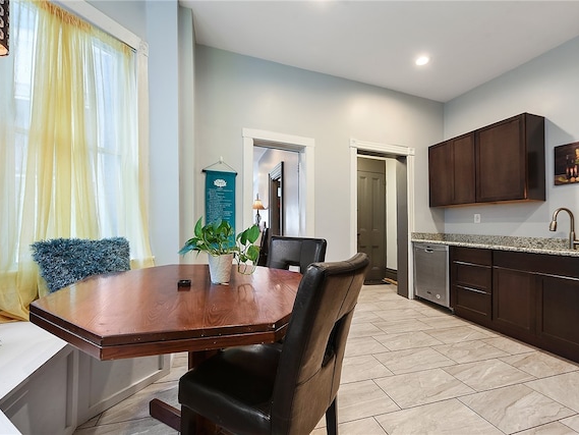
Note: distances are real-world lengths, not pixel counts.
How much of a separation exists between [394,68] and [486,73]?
1259 mm

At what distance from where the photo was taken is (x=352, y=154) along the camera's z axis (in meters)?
3.87

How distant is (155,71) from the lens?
2458mm

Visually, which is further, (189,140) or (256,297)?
(189,140)

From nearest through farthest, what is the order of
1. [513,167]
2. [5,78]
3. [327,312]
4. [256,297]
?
[327,312] < [256,297] < [5,78] < [513,167]

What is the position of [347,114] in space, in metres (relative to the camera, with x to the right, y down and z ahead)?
(0.82, -1.45, 3.86)

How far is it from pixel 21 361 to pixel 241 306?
1027 mm

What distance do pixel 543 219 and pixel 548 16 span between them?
2.05m

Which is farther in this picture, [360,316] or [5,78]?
[360,316]

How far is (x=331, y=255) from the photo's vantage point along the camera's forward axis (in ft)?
12.3

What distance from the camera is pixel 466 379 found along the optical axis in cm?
197

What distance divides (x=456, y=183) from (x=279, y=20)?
3075mm

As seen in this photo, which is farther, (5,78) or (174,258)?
(174,258)

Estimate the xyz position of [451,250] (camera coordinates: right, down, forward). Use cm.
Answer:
(206, 42, 344)

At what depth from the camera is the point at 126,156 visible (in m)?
2.24

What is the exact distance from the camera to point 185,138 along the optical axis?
2.74m

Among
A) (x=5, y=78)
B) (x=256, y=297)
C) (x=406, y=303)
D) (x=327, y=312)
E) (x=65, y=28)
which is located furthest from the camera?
(x=406, y=303)

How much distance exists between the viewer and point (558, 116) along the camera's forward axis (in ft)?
9.67

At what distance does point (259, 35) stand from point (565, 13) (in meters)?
2.96

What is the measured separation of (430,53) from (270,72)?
6.34 ft

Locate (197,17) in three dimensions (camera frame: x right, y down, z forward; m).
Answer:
(-0.91, -1.98, 2.77)

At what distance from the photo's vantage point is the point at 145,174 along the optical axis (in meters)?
2.39

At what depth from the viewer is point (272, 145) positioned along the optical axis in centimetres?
359
